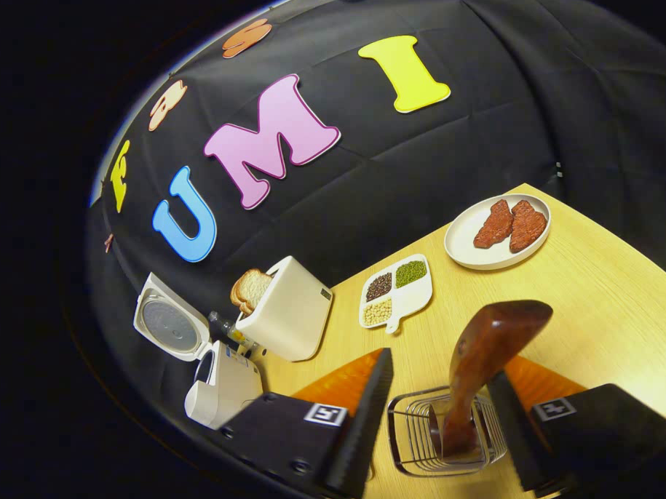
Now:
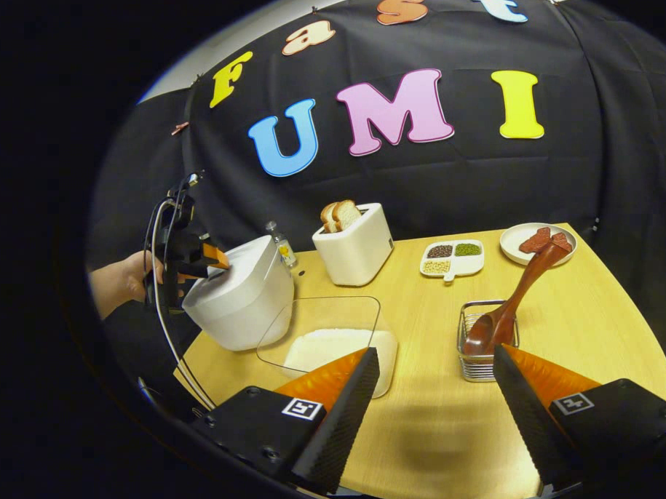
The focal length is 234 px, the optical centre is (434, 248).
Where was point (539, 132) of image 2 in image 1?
[444, 92]
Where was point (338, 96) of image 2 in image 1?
[206, 151]
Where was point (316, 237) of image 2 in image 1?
[238, 325]
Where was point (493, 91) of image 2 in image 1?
[368, 68]
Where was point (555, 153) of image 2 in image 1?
[473, 108]
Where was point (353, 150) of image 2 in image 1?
[245, 203]
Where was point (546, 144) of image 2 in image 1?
[458, 102]
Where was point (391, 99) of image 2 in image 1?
[255, 129]
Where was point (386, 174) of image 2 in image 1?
[292, 214]
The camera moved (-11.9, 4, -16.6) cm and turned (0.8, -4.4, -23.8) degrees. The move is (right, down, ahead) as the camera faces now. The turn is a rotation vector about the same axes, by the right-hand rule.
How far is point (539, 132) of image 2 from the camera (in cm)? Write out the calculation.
Match in image 1: (444, 92)
Lens distortion: too large to triangulate
Estimated depth: about 65.8 cm
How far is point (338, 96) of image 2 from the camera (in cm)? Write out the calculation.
Match in image 1: (206, 151)
Lens distortion: too large to triangulate
Estimated depth: about 58.6 cm
